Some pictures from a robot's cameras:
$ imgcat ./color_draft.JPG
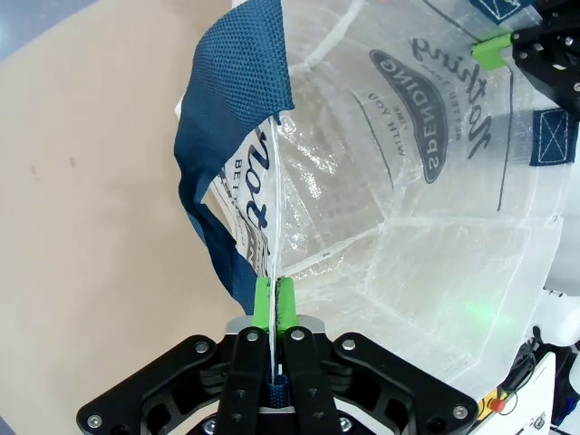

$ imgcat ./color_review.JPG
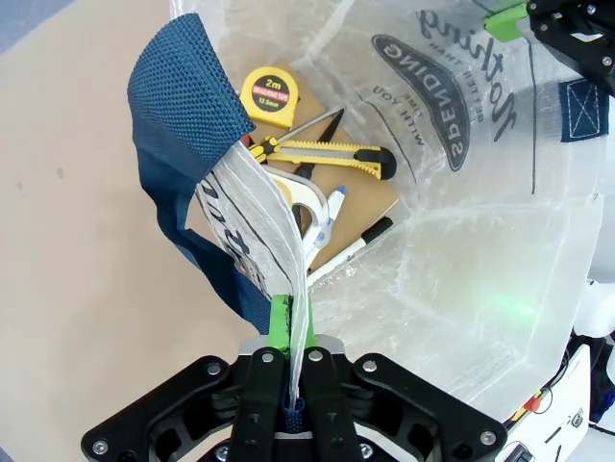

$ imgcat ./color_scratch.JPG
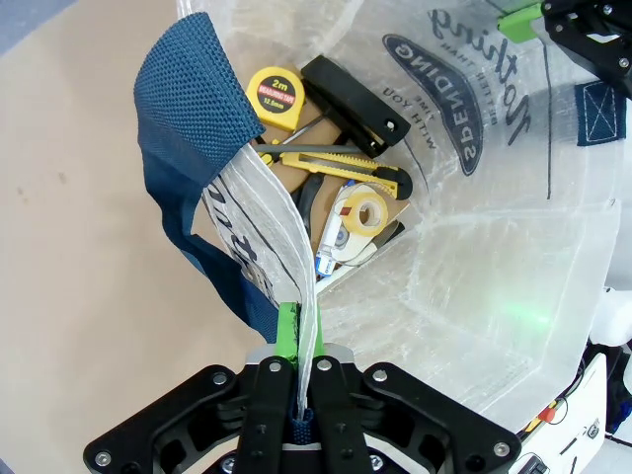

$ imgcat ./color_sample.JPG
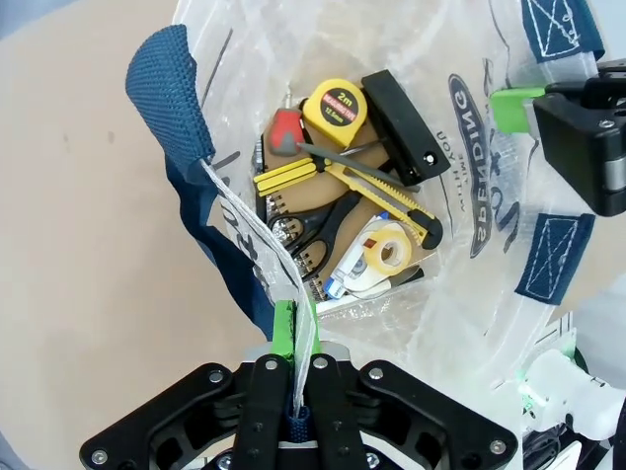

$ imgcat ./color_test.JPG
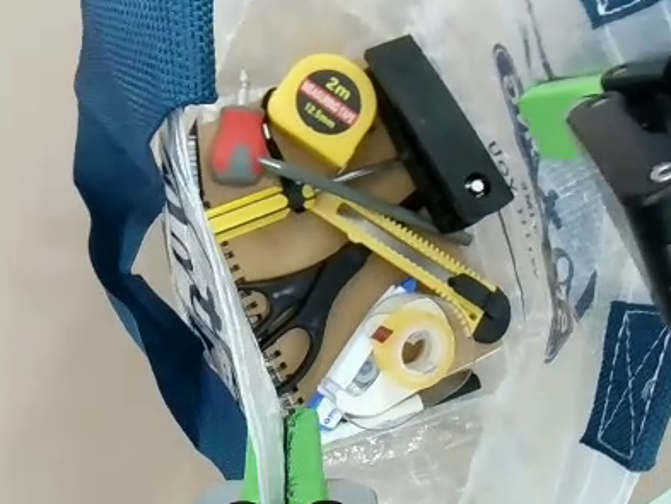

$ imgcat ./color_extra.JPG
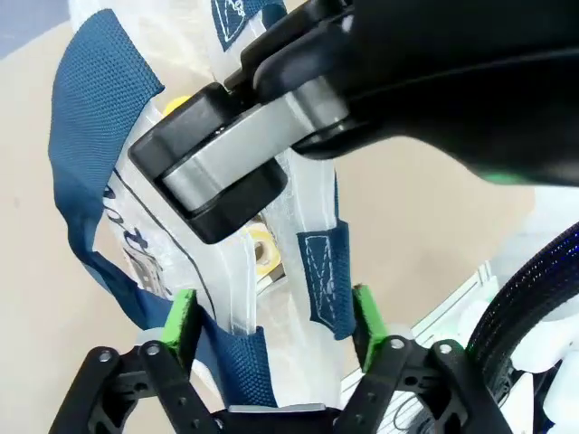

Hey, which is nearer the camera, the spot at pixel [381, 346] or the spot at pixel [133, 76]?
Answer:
spot at pixel [133, 76]
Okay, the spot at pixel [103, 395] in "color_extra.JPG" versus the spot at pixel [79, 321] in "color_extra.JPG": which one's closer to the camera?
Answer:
spot at pixel [103, 395] in "color_extra.JPG"
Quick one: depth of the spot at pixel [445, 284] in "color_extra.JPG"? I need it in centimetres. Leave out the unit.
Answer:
48.1
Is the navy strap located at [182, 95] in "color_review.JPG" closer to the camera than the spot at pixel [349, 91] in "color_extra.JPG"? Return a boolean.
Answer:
False
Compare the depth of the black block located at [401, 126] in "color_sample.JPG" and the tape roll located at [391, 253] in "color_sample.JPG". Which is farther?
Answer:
tape roll
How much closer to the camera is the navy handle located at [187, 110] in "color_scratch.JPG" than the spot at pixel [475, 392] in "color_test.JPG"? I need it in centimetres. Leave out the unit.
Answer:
30.2
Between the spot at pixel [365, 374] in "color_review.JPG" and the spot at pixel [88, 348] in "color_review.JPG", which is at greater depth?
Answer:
spot at pixel [88, 348] in "color_review.JPG"
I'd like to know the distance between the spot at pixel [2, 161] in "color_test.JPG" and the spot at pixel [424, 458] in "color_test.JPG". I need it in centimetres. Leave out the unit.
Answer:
34.4
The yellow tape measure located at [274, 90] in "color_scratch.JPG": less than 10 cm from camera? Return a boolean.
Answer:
False
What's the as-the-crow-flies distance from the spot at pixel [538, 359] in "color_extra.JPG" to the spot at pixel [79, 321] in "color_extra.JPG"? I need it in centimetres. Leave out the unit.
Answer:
76.8
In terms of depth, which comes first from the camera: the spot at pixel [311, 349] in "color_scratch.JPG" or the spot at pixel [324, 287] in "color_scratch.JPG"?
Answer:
spot at pixel [311, 349] in "color_scratch.JPG"
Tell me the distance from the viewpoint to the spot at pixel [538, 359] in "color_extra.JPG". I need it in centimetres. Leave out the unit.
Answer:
46.6
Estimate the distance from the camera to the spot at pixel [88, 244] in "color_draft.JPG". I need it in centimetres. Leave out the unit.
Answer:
34.2
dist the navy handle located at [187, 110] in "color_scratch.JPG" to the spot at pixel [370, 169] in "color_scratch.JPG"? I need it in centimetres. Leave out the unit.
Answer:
32.1
